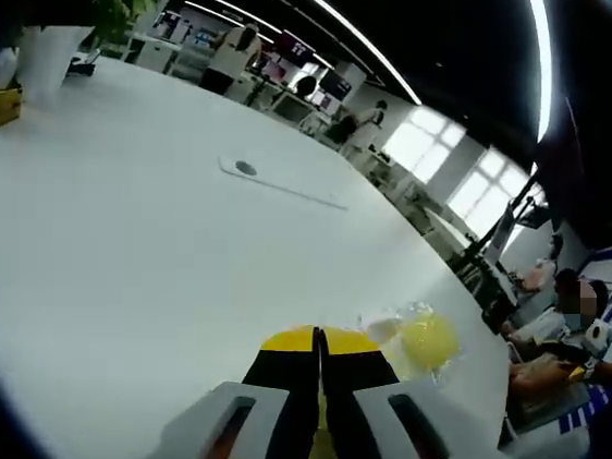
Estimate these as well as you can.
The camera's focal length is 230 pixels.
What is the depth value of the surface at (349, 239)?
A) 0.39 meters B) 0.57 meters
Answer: A
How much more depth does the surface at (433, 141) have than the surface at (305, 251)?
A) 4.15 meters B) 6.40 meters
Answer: A
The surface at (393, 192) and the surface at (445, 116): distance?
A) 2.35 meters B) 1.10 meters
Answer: A
